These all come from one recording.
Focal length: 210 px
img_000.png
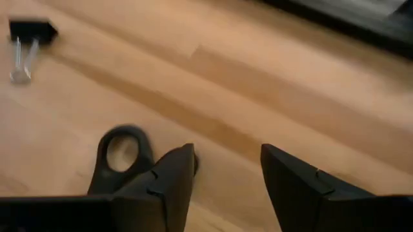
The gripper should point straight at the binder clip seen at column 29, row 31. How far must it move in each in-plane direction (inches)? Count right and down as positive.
-6.6, -2.4

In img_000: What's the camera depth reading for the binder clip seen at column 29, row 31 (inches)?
7.0

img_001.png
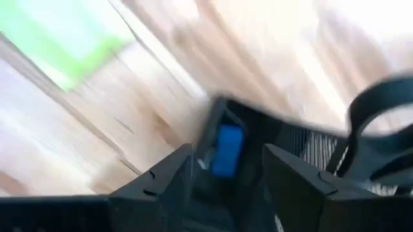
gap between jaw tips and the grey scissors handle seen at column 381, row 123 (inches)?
8.7

